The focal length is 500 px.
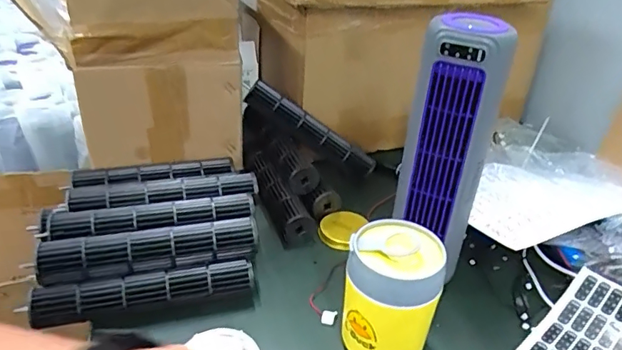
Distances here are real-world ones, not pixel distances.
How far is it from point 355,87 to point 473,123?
0.346 m

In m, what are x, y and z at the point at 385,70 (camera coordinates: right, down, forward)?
(0.121, -0.171, 0.811)

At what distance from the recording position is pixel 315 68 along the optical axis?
2.555ft

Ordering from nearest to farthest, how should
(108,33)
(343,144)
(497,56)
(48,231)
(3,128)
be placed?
(497,56)
(48,231)
(108,33)
(343,144)
(3,128)

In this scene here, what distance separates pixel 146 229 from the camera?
57.6 centimetres

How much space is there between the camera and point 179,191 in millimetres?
636

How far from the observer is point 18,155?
3.927 feet

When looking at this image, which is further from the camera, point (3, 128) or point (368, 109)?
point (3, 128)

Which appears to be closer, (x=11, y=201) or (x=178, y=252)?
(x=178, y=252)

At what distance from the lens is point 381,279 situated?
0.456 m

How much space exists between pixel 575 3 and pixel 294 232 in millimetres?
646

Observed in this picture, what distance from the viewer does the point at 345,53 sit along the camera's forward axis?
2.536ft

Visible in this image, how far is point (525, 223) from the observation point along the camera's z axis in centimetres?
60.3

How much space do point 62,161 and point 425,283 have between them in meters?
1.058

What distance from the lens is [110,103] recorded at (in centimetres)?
70.6

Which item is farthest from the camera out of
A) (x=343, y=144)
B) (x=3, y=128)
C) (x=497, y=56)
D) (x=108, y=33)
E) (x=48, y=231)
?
(x=3, y=128)

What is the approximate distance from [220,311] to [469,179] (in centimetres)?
31.5

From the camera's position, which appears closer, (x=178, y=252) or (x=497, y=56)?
(x=497, y=56)

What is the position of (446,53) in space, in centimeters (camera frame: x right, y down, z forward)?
(12.9, -11.6, 47.1)

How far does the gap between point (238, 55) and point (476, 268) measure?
1.453ft

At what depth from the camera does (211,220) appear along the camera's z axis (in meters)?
0.588

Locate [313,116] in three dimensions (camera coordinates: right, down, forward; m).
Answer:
(0.005, -0.099, 0.834)

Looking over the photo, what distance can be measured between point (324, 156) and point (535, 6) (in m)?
0.433
